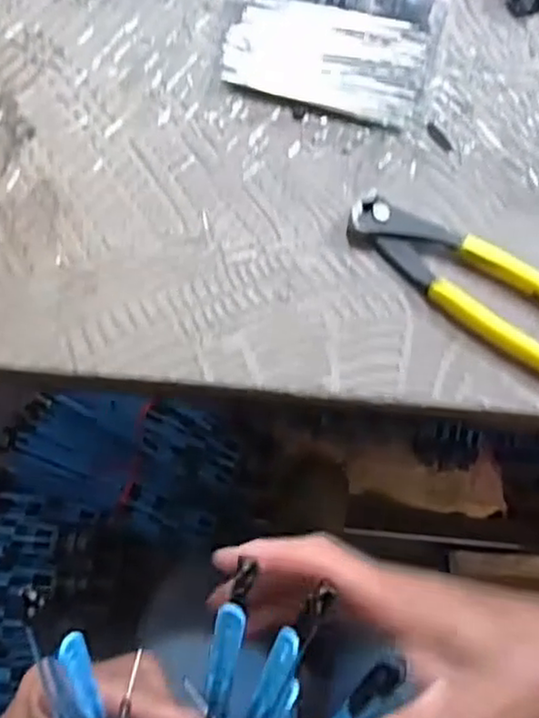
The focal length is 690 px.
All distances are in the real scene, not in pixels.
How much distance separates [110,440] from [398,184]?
0.571 m

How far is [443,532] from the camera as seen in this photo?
1.008 m

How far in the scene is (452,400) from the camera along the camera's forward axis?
1.216ft

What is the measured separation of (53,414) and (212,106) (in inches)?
21.75

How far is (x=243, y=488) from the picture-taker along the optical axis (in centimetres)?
85.6

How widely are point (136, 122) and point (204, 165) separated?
0.172 feet

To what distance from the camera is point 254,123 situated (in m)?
0.425

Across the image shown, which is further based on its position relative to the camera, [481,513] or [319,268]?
[481,513]

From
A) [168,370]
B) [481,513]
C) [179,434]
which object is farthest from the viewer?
[481,513]

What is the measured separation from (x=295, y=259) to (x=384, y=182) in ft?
0.250

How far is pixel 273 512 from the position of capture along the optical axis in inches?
34.85

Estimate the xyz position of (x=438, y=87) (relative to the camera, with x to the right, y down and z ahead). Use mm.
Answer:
(108, -175, 443)

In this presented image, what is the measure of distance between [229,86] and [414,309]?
0.185 meters

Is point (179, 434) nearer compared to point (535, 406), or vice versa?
point (535, 406)

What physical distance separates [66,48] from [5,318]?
19.1cm

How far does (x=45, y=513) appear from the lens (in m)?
0.816

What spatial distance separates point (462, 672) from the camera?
263 millimetres

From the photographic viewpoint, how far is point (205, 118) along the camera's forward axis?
425 mm

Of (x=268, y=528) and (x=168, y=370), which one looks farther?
(x=268, y=528)

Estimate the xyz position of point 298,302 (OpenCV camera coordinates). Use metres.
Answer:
(0.016, -0.032, 0.385)

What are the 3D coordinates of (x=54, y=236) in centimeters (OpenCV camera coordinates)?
(-12.3, -7.0, 38.8)

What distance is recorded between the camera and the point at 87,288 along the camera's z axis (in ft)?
1.240

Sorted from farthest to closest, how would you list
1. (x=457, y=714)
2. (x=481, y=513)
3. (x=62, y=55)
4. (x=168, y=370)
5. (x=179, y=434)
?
1. (x=481, y=513)
2. (x=179, y=434)
3. (x=62, y=55)
4. (x=168, y=370)
5. (x=457, y=714)
